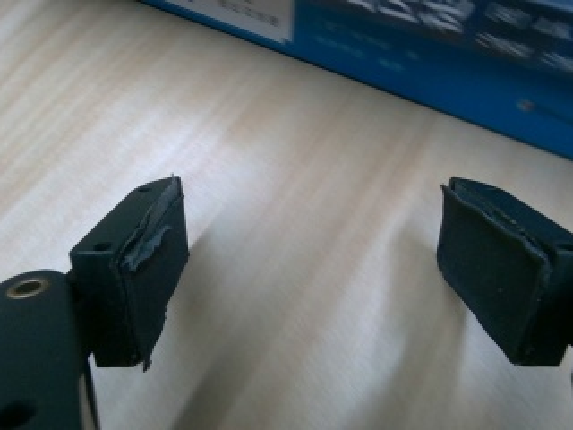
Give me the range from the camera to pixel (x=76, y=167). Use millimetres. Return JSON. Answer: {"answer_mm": 115}
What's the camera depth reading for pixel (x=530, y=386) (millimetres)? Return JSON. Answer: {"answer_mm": 90}
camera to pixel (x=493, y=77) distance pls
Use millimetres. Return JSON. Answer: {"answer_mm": 106}
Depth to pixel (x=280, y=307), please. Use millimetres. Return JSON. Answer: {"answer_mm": 98}
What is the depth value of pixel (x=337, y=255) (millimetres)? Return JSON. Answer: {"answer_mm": 104}
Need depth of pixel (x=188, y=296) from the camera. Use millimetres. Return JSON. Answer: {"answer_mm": 99}
